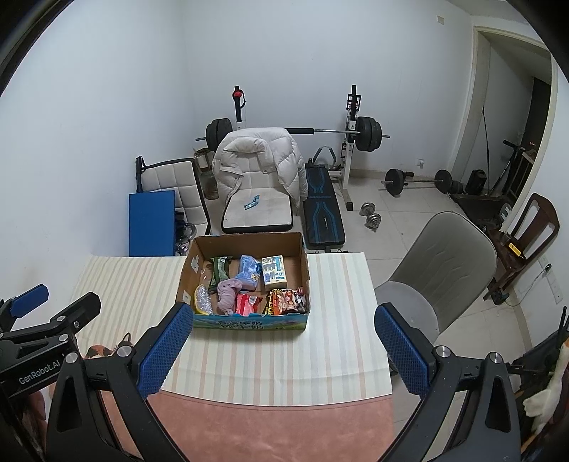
Weighing the spot at (170, 83) against the spot at (341, 85) for camera distance, the nearer is the spot at (170, 83).
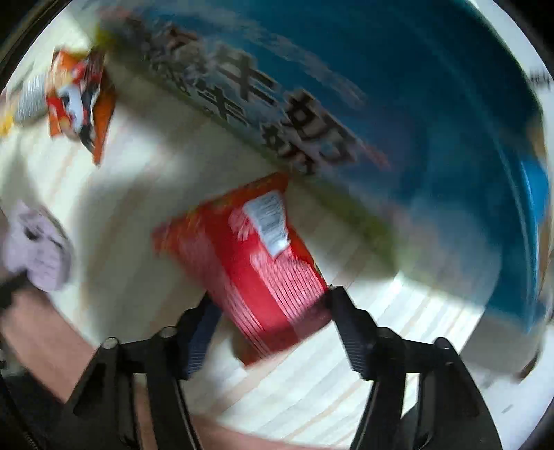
Weighing the spot at (343, 378) against the spot at (326, 296) for camera distance, the nearer is the spot at (326, 296).
